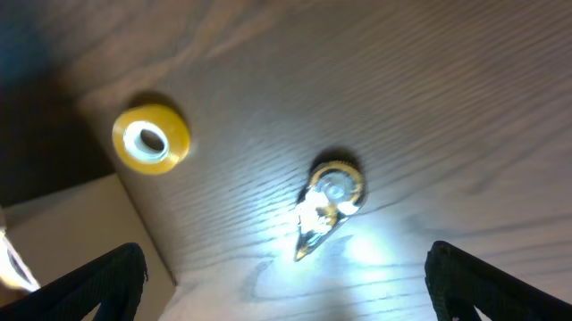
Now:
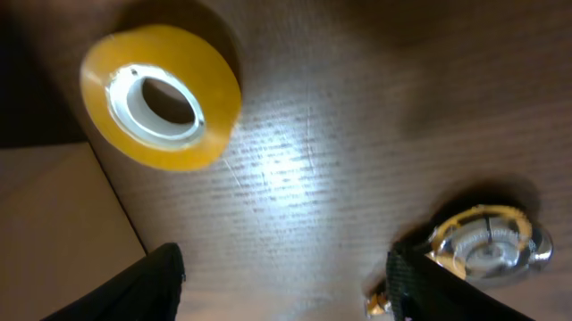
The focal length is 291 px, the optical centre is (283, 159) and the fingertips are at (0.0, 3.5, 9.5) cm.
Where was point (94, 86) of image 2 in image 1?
[118, 135]
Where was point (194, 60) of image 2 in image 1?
[162, 117]
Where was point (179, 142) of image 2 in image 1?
[158, 158]
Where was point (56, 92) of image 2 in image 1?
[101, 147]
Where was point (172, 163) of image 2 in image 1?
[156, 169]
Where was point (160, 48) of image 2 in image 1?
[148, 113]
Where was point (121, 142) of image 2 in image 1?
[132, 162]
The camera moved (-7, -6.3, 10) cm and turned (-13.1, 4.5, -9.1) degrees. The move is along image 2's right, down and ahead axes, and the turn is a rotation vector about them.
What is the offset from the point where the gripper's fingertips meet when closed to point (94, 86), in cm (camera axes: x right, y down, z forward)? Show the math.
Match in image 1: (118, 135)
Lens distortion: small
With the camera's turn undone = (118, 135) rotated by (13.1, -4.5, 9.1) degrees = (87, 31)
Parallax in y = 31 − 86 = -55 px
Pixels from centre = 31 − 159 = -128 px
Depth = (focal length × move down − pixels from centre × move ahead) / parallax = (291 × (-6.3) − (-128) × 10) / (-55) = (-1833.3 − (-1280)) / (-55) = -553.3 / (-55) = 10.1 cm
Right of the camera = (x − centre x) × depth / focal length = (94 − 283) × 10.1 / 291 = -6.6 cm
Down from the camera = (y − centre y) × depth / focal length = (86 − 159) × 10.1 / 291 = -2.5 cm
From the fingertips = (right, down, depth) − fingertips = (-6.6, -2.5, 10.1) − (0.0, 3.5, 9.5) = (-6.6, -6.0, 0.6) cm
Between the fingers? no
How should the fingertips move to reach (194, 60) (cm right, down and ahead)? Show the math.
Match in image 1: (162, 117)
Lens distortion: small
With the camera's turn undone = (162, 117) rotated by (13.1, -4.5, 9.1) degrees = (139, 19)
Parallax in x = 139 − 194 = -55 px
Pixels from centre = 139 − 283 = -144 px
Depth = (focal length × move right − pixels from centre × move ahead) / parallax = (291 × (-7) − (-144) × 10) / (-55) = (-2037 − (-1440)) / (-55) = -597 / (-55) = 10.9 cm
Right of the camera = (x − centre x) × depth / focal length = (194 − 283) × 10.9 / 291 = -3.3 cm
Down from the camera = (y − centre y) × depth / focal length = (60 − 159) × 10.9 / 291 = -3.7 cm
From the fingertips = (right, down, depth) − fingertips = (-3.3, -3.7, 10.9) − (0.0, 3.5, 9.5) = (-3.3, -7.2, 1.4) cm
Between the fingers? no
